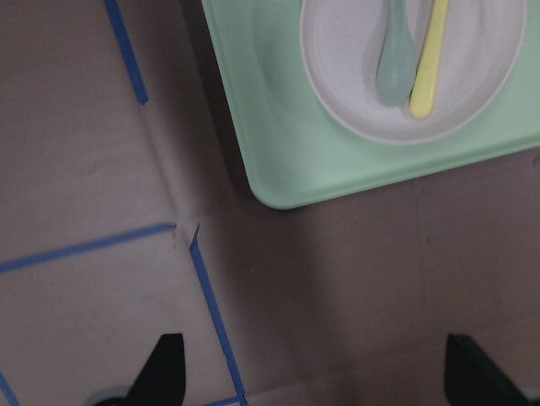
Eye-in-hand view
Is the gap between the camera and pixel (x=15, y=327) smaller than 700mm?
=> Yes.
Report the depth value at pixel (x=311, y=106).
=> 396mm.
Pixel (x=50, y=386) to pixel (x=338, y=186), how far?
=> 377mm.
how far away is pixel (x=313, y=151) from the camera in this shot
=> 411mm.
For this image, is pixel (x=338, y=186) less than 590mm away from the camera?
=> Yes.
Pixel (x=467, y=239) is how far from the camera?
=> 471mm.
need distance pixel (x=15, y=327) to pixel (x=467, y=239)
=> 487mm.
